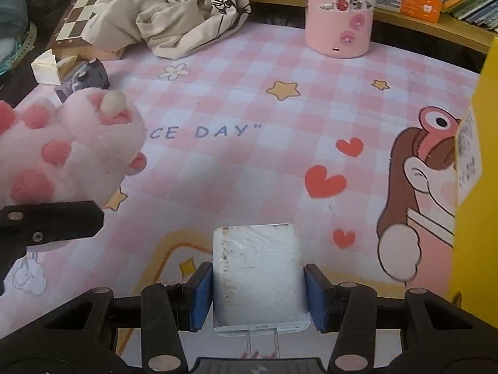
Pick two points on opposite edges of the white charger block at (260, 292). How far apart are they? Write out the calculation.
Real span ~ 4.8 cm
Opposite edges: (257, 225), (262, 333)
Span in the image = sqrt((262 - 257)**2 + (333 - 225)**2) = 108 px
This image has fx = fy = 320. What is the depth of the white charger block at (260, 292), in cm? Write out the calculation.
Distance from the camera = focal length * real span / span in the image = 320 * 4.8 / 108 = 14.2 cm
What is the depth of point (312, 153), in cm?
27.2
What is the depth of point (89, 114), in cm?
14.7
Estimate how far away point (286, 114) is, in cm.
30.3
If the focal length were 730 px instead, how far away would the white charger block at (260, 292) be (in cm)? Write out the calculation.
Distance from the camera = focal length * real span / span in the image = 730 * 4.8 / 108 = 32.4 cm
